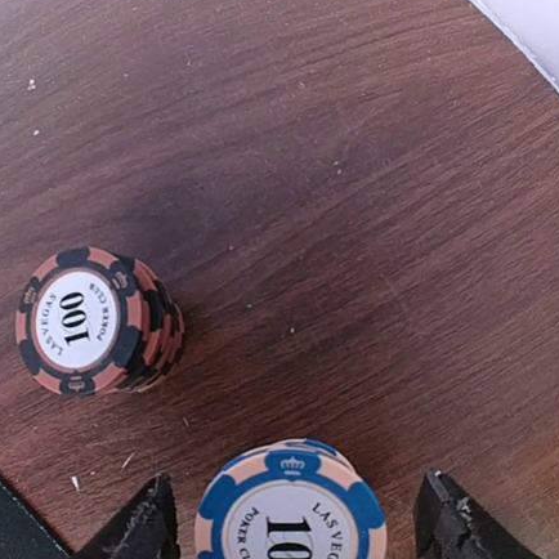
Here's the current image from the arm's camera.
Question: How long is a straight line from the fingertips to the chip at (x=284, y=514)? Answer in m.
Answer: 0.015 m

